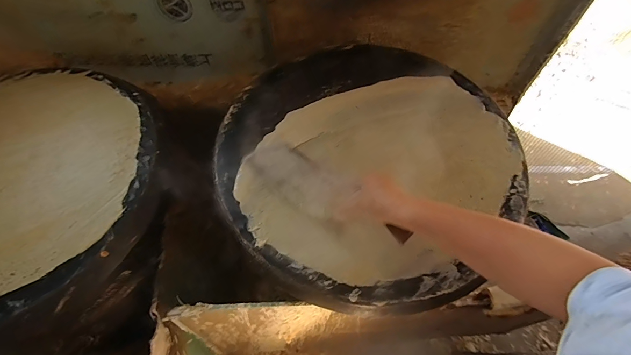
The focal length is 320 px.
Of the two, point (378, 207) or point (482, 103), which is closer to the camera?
point (378, 207)

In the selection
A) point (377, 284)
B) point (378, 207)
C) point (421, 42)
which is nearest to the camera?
point (378, 207)

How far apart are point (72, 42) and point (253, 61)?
50.3 cm

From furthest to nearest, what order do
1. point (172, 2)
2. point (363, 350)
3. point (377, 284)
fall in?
point (363, 350) > point (172, 2) > point (377, 284)

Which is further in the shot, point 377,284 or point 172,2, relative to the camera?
point 172,2

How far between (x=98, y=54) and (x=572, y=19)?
1305mm

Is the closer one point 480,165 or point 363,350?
point 480,165

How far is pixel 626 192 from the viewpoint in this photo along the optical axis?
4.429 ft

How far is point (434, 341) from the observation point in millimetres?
1125

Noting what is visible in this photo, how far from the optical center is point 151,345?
28.48 inches

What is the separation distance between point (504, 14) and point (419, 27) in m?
0.214

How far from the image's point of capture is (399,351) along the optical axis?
44.28 inches

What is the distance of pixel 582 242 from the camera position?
1288 mm

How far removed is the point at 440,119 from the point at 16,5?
3.586ft

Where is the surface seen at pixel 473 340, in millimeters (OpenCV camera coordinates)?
(555, 574, 1130)

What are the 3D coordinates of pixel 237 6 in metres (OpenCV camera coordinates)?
(-0.201, -0.442, 0.830)

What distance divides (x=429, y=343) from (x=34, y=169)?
4.024ft

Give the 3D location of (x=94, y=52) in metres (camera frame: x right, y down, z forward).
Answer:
(-0.645, -0.364, 0.939)

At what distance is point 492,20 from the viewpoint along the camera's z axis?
2.812 feet

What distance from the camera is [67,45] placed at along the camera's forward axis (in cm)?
91.4

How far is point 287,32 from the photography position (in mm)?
874

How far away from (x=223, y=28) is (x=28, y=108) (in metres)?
0.490

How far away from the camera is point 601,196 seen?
46.09 inches
